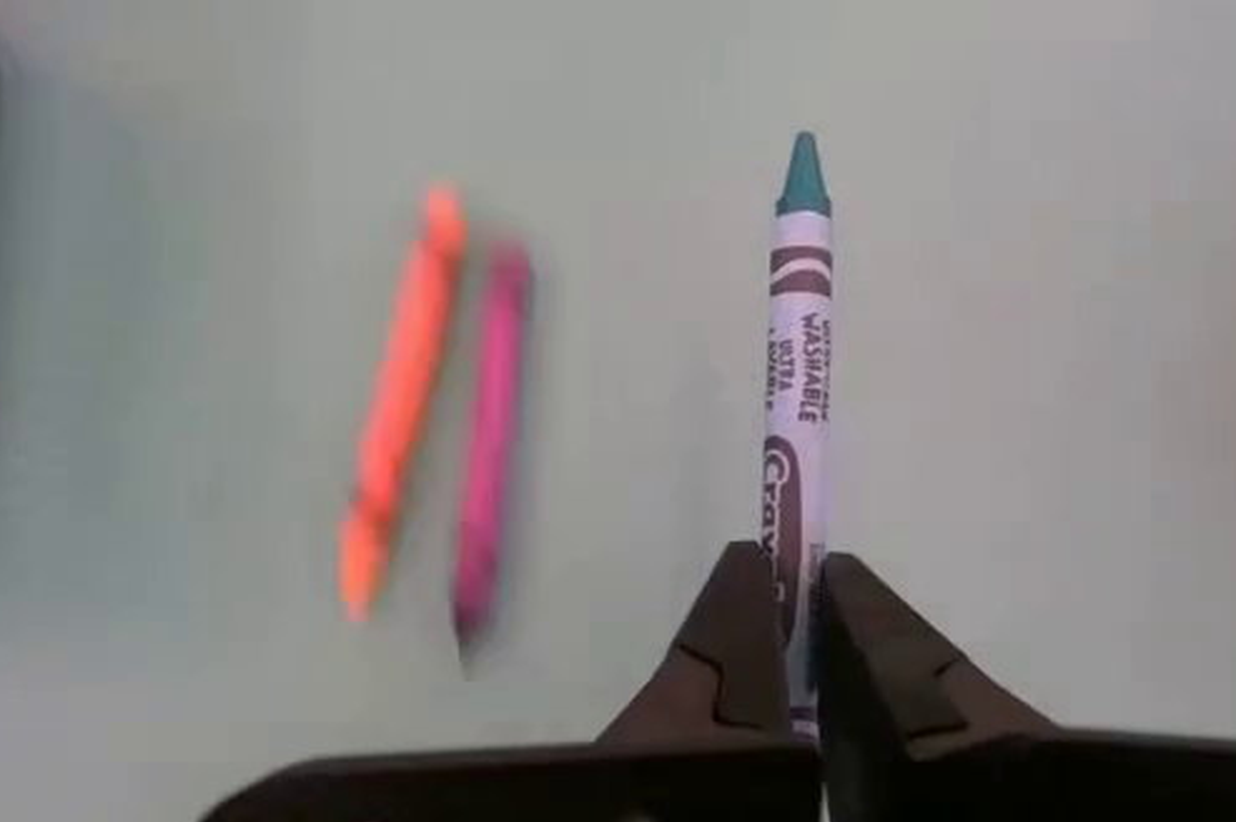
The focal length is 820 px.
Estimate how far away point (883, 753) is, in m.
0.065
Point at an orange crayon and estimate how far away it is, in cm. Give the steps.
Location: (417, 342)
Endpoints: (348, 613), (453, 195)
Apparent span = √((453 − 348)² + (613 − 195)²) = 431 px
True span ≈ 9.8 cm
Depth = focal length × true span ÷ apparent span = 820 × 9.8 ÷ 431 = 18.6 cm
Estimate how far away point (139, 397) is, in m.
0.182
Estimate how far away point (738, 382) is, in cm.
18.4
